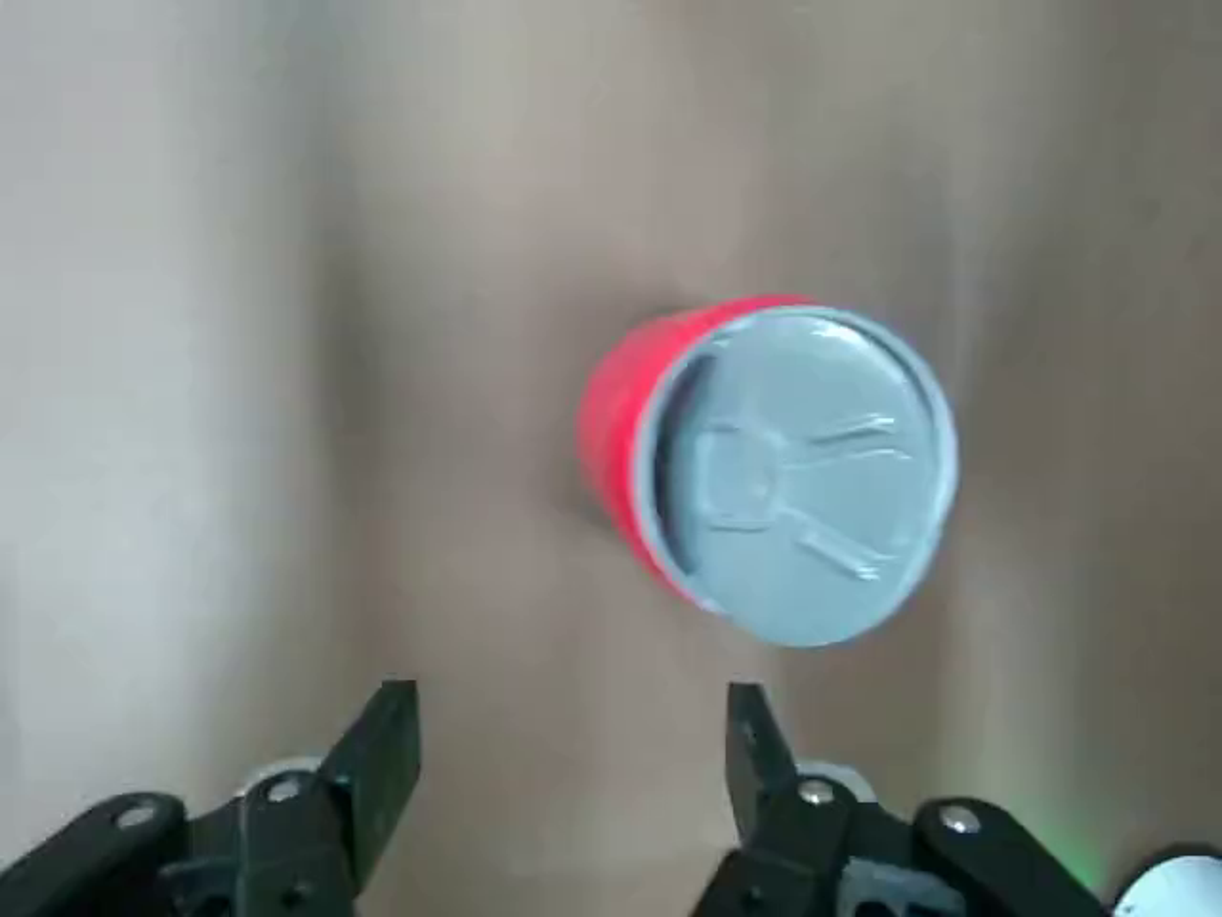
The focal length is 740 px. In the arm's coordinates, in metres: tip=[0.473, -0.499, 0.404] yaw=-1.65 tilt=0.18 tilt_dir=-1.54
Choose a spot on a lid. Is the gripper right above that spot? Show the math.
Lid: at (808, 467)
Going straight down, the gripper lands at: (517, 478)
Gap right in the image: about 0.140 m
Gap up in the image: about 0.027 m
Image right, in the arm's axes = (cos(yaw), sin(yaw)) = (cos(-1.65), sin(-1.65)) = (-0.079, -0.997)
Image up, in the arm's axes = (-sin(yaw), cos(yaw)) = (0.997, -0.079)
Move = gap right * image right + gap up * image up = 0.140 * (-0.079, -0.997) + 0.027 * (0.997, -0.079) = (0.016, -0.142) m
Goal = tip + move = (0.473, -0.499) + (0.016, -0.142) = (0.489, -0.641) m
Distance to move = sqrt(0.016^2 + (-0.142)^2) = 0.143 m
Lined up (within 0.02 m)? 0.143 >= 0.02, so no
